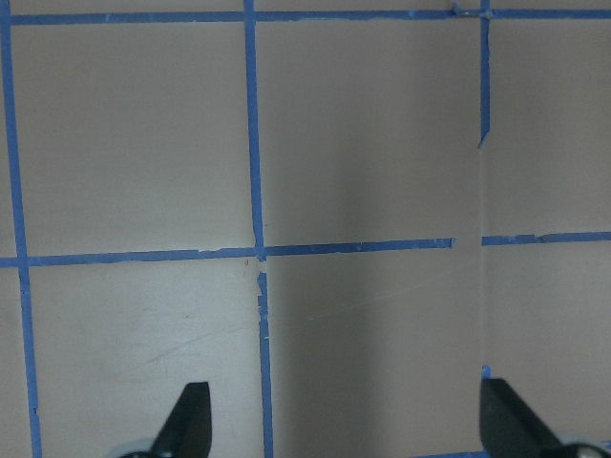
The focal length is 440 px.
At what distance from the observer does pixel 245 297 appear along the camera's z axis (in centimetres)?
46.1

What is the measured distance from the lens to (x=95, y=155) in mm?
442

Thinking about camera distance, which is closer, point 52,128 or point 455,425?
point 52,128

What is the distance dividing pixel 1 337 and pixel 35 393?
6.7 centimetres

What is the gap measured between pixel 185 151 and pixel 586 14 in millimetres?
444

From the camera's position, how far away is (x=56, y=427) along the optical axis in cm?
45.7

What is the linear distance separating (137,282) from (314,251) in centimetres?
18.4

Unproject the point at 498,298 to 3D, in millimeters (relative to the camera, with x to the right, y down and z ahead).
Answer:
(206, 73, 478)

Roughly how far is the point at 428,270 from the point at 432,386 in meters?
0.13

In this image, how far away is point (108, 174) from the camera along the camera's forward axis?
1.456 feet

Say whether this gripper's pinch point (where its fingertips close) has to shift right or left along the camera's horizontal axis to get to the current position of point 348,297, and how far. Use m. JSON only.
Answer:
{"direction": "right", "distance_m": 0.031}

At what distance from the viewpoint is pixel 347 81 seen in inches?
17.84

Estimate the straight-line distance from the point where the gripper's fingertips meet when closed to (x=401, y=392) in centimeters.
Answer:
35.0

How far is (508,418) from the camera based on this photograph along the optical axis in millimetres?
123

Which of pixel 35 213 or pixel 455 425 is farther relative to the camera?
pixel 455 425

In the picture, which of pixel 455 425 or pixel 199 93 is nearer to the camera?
pixel 199 93

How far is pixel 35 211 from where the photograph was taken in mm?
442

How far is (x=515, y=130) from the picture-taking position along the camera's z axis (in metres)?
0.47

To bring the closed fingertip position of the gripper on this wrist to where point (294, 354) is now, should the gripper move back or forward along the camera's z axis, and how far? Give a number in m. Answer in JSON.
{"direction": "forward", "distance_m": 0.308}

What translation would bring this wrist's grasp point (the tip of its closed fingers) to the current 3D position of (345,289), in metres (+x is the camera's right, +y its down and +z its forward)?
(0.027, 0.005, 0.307)

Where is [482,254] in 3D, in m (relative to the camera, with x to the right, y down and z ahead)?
(0.187, 0.025, 0.474)

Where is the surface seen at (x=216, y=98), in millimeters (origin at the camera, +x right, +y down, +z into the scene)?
(-92, -133, 446)

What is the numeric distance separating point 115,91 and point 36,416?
13.50 inches

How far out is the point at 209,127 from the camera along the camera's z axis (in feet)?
1.47

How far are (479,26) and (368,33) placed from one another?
0.386 ft
